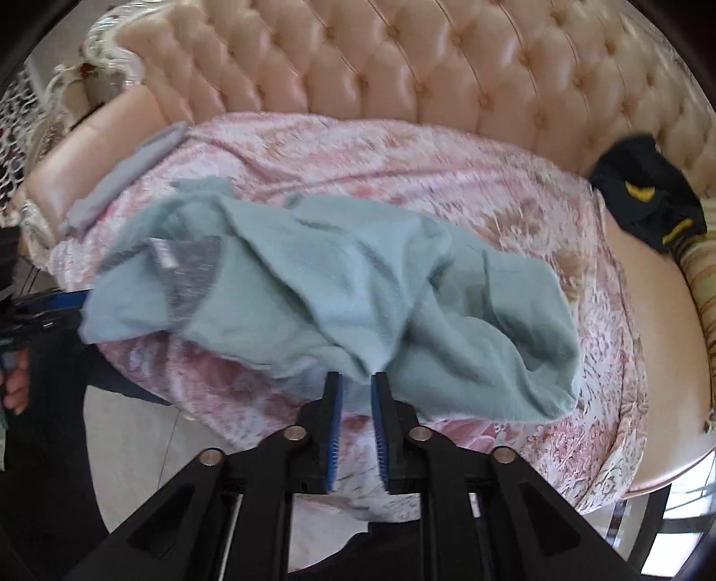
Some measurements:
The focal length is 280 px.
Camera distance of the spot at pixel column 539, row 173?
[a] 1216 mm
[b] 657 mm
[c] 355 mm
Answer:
c
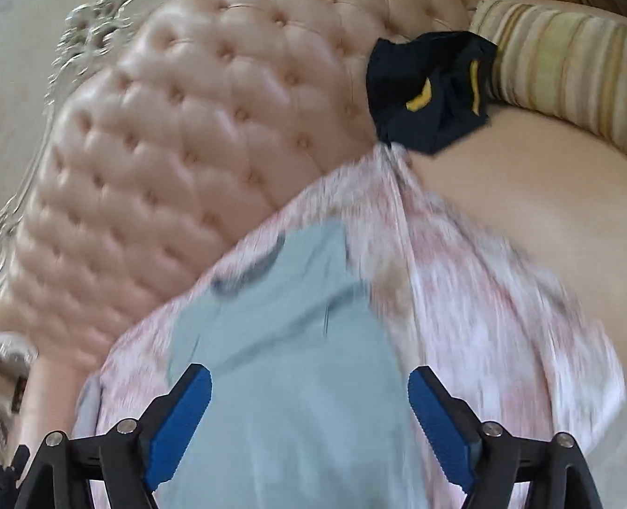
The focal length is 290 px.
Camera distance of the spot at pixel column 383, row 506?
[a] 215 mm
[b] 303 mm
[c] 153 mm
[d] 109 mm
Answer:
c
